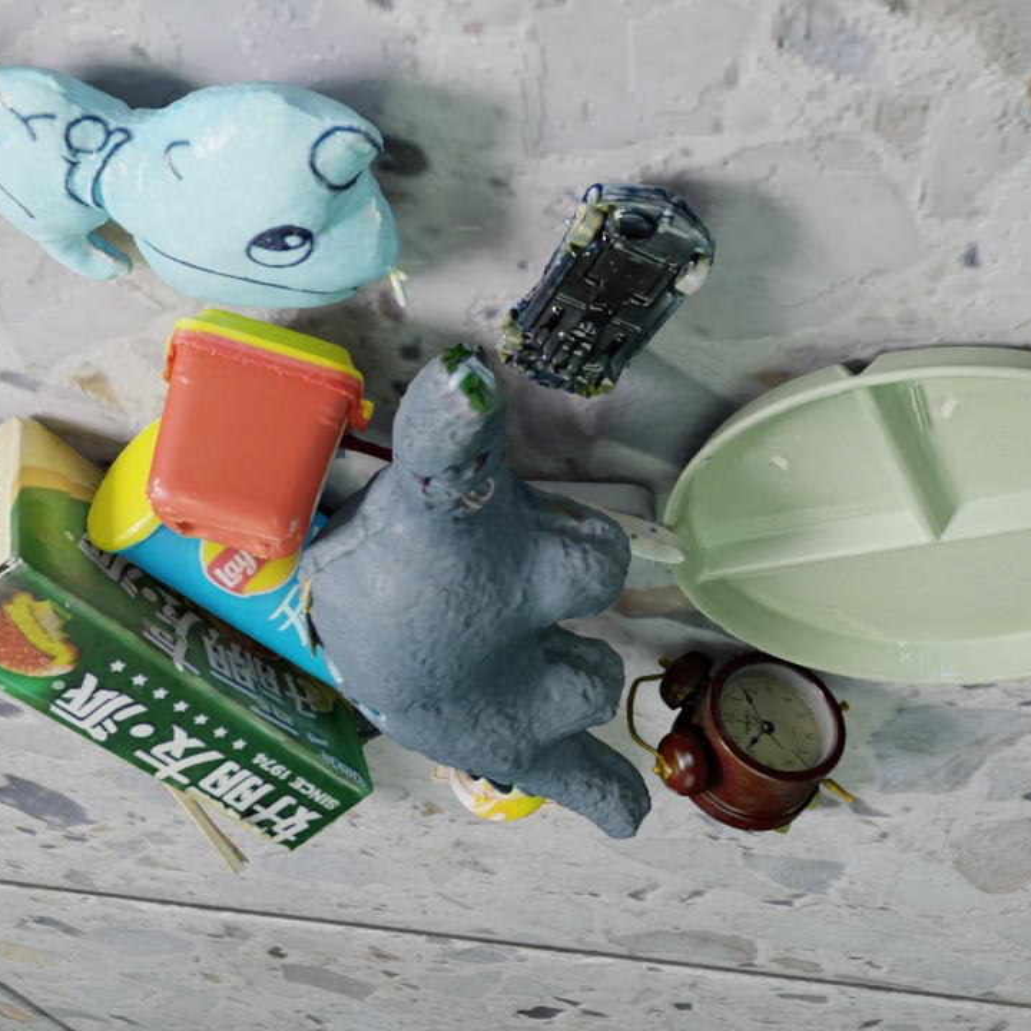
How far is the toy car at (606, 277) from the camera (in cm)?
46.6
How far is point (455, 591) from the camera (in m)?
0.513
